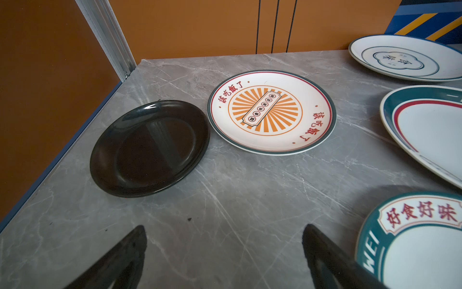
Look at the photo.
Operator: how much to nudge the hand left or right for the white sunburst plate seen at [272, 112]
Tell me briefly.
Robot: Close to 0.069 m right.
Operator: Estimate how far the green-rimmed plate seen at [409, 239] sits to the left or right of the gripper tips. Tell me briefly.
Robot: Should be 0.149 m right.
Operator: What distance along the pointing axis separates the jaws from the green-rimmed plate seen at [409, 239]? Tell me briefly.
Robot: 0.021 m more.
